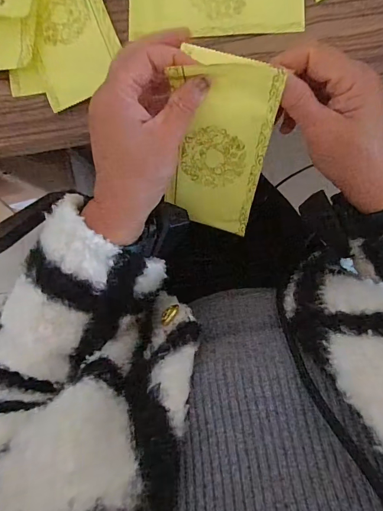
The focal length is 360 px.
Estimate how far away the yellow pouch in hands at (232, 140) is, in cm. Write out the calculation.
Edges: (235, 55), (190, 219)
Real size ~ 14.6 cm
Size in the image = sqrt((235 - 190)**2 + (219 - 55)**2) = 170 px
Distance = focal length * real size / size in the image = 360 * 14.6 / 170 = 30.9 cm
